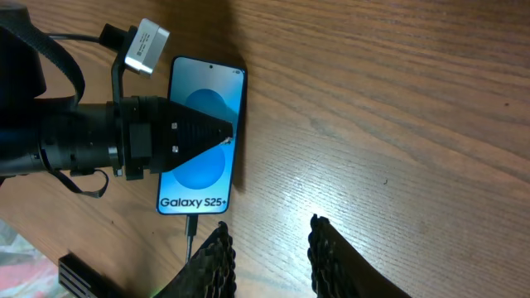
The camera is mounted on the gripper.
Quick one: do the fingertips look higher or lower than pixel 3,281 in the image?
higher
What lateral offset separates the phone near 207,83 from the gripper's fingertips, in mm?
56 millimetres left
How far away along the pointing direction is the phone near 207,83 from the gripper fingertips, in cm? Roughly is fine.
20 centimetres
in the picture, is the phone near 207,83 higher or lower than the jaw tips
higher
